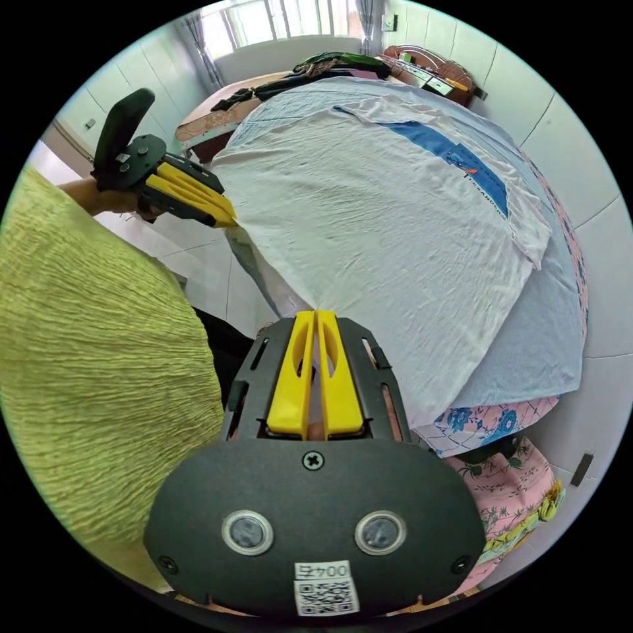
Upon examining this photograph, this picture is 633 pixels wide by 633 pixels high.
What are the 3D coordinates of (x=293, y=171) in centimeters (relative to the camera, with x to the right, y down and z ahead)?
(-4.7, -27.8, 27.3)

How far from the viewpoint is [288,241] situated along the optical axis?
25.4cm

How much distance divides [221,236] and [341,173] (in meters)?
1.386

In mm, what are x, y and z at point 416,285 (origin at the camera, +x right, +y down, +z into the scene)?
(138, -51, 237)

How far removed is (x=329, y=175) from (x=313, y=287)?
0.216m

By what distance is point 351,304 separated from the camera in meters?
0.238

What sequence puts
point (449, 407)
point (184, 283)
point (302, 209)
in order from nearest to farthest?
point (449, 407) → point (302, 209) → point (184, 283)

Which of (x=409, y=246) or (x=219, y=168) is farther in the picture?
(x=219, y=168)

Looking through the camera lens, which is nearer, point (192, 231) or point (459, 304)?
point (459, 304)

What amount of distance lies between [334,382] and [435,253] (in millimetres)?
274

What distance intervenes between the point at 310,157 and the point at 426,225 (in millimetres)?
252

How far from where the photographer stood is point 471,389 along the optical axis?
0.213 metres

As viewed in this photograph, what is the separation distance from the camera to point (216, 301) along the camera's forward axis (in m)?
1.209

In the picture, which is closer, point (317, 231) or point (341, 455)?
point (341, 455)

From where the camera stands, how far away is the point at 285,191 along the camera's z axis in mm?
267

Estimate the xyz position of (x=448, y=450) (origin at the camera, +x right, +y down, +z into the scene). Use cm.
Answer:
(23.8, 23.5, 23.7)

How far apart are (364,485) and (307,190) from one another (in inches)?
13.83

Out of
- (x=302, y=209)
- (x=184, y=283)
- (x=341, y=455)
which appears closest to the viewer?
(x=341, y=455)

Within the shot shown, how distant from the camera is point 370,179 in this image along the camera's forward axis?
26.4cm

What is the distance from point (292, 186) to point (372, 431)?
13.78 inches

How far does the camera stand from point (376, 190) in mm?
259

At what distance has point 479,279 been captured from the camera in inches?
9.12

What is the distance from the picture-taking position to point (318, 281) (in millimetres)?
244
